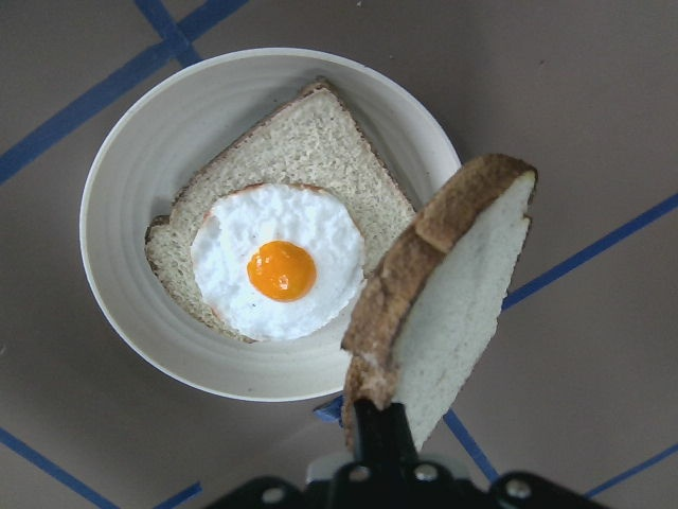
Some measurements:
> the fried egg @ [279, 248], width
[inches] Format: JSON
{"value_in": 3.5}
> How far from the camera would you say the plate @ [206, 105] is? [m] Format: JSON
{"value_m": 0.228}
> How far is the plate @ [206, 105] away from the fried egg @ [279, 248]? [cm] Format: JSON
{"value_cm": 7.6}
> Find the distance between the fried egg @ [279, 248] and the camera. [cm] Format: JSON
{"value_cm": 24.7}
